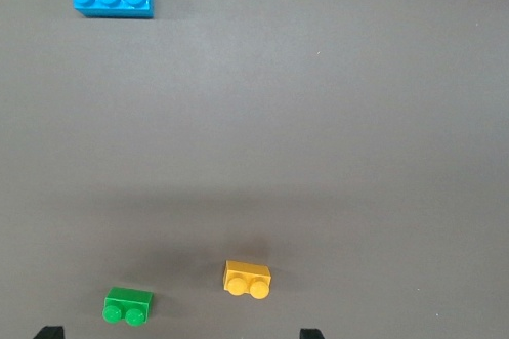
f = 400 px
The span of the yellow block along its longest direction is 6.8 cm.
Measured across, the yellow block comes to 4.5 cm.
The distance from the camera to the yellow block is 55.6 cm.
The green brick is roughly 6.7 cm across.
